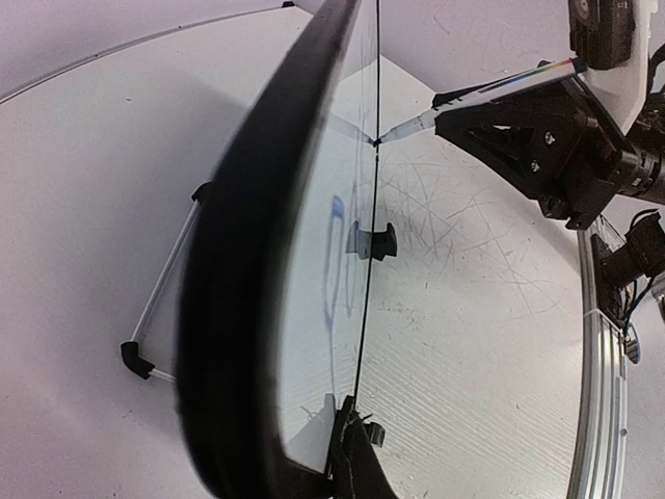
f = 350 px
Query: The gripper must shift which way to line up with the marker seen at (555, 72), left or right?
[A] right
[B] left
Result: [A] right
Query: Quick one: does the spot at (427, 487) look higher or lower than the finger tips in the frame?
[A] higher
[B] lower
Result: [B] lower
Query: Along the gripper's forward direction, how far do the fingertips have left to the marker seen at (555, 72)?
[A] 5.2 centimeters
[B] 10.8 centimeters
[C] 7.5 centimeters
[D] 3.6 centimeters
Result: [B] 10.8 centimeters
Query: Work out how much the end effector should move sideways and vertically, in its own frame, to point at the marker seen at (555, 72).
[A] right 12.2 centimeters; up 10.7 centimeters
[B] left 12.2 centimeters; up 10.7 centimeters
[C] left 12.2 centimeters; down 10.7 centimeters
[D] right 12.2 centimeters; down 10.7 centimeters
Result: [A] right 12.2 centimeters; up 10.7 centimeters
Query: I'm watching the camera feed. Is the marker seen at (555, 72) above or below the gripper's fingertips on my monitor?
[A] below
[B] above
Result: [B] above
